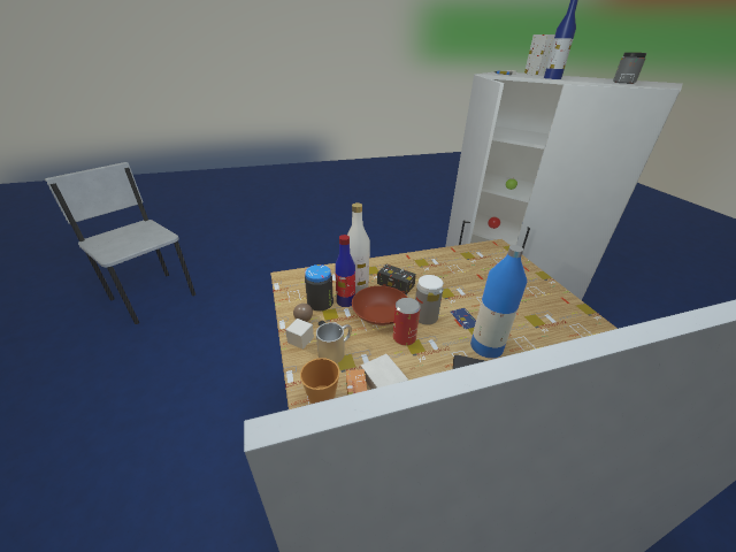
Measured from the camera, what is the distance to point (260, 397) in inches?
69.06

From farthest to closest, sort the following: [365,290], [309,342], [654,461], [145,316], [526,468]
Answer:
[145,316] > [365,290] > [309,342] > [654,461] > [526,468]

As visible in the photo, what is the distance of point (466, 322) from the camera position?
102.8 centimetres

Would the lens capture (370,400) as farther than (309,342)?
No

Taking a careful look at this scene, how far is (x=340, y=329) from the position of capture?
891 millimetres

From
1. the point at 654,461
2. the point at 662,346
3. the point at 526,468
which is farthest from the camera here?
the point at 654,461

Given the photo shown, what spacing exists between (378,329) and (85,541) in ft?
4.421

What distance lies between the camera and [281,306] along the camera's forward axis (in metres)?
1.076

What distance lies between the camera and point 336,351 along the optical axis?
86.8 centimetres

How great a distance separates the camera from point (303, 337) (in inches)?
35.85

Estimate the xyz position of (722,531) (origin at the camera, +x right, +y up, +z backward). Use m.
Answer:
(1.342, -0.968, -1.303)

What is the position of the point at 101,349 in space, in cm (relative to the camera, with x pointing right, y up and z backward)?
(-155.0, -42.5, -200.4)

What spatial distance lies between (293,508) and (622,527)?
809mm

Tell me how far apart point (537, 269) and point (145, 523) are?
5.732ft

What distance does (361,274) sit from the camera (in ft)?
3.539

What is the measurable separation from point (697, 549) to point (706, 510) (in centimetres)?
18.8

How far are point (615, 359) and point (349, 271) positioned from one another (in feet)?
2.565

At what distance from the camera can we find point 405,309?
88.4 cm

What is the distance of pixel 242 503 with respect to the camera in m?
1.355

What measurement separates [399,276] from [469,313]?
0.818 feet

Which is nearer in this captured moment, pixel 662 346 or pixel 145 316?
pixel 662 346

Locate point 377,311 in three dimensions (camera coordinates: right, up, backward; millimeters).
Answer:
(30, -108, -1060)

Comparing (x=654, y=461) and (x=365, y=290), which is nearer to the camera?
(x=654, y=461)
